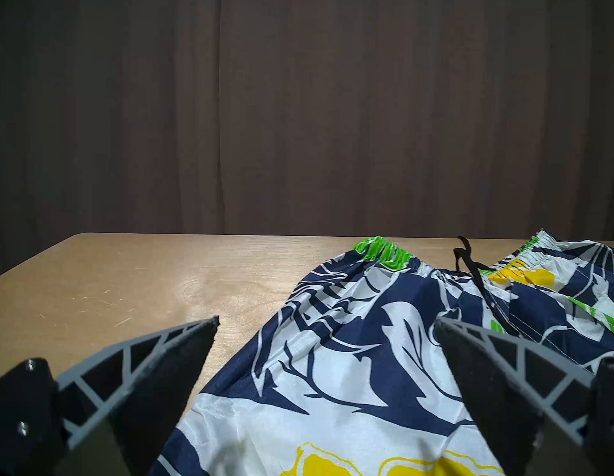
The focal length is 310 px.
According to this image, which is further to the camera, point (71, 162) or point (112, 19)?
point (71, 162)

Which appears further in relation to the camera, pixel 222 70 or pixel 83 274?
pixel 222 70

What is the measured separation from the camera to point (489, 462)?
0.119m

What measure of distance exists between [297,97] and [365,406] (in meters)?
0.918

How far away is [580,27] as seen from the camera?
0.776 m

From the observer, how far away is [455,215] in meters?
1.012

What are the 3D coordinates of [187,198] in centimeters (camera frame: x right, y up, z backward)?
(-39.3, 13.0, -101.8)

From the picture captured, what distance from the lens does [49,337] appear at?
0.760 feet

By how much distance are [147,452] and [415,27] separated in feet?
3.568

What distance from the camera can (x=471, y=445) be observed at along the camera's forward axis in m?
0.130

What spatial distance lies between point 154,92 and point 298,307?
0.966 m

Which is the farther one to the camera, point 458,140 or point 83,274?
point 458,140

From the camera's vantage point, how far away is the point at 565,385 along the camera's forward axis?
0.056 m

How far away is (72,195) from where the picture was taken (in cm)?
101.9

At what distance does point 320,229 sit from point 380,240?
739 mm

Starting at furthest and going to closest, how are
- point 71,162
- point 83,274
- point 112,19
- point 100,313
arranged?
point 71,162, point 112,19, point 83,274, point 100,313

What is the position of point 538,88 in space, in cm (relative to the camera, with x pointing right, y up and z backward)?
(74.9, 49.1, -85.9)

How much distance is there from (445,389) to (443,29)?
3.378ft

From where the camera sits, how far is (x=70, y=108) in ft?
3.043

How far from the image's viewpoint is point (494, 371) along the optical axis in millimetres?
72

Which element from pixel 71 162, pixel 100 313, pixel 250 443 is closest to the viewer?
pixel 250 443

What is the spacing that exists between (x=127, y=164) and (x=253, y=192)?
421mm

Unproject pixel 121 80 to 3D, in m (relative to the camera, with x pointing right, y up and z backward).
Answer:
(-0.586, 0.489, -0.903)
